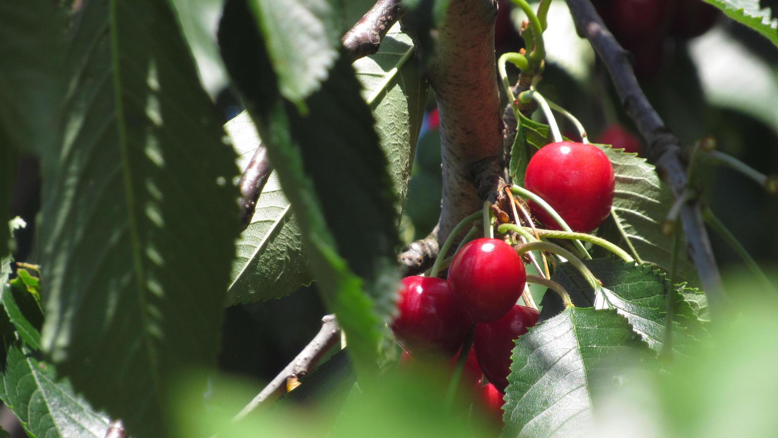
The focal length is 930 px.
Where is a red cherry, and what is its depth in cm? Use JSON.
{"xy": [572, 185], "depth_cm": 21.6}
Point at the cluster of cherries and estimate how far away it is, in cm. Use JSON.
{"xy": [499, 277], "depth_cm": 19.6}
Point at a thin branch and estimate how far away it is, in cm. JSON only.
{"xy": [299, 363], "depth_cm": 24.9}
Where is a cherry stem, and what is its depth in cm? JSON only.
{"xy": [572, 237], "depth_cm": 20.9}
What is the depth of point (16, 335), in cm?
23.6
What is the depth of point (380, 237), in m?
0.127
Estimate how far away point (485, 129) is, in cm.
23.7
